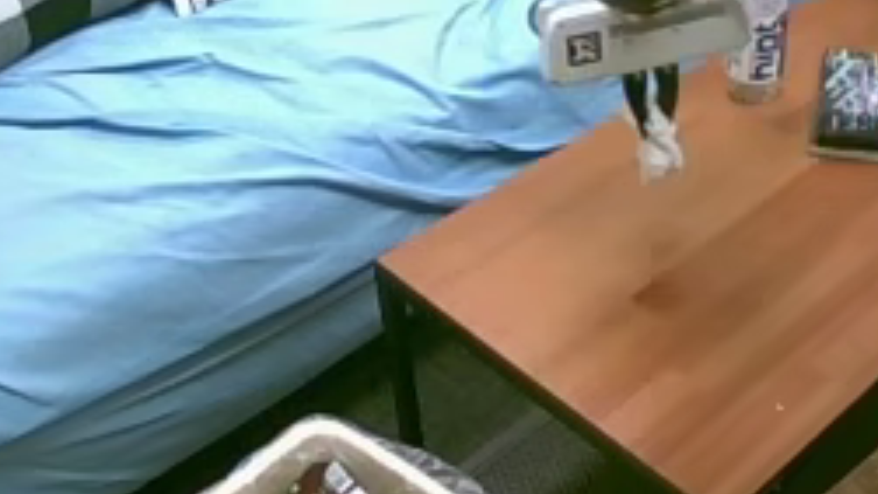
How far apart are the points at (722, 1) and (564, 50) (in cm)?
15.0
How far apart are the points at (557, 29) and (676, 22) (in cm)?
11.2
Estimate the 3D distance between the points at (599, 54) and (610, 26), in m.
0.028
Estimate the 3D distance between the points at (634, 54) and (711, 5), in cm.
8.3
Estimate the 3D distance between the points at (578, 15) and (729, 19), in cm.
14.3
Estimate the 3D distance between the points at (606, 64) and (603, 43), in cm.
2.2
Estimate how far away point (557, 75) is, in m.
1.255
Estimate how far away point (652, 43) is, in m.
1.268
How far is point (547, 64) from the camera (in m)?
1.248
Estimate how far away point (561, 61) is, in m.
1.250
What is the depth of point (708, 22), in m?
1.274
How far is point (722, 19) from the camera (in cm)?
127.7
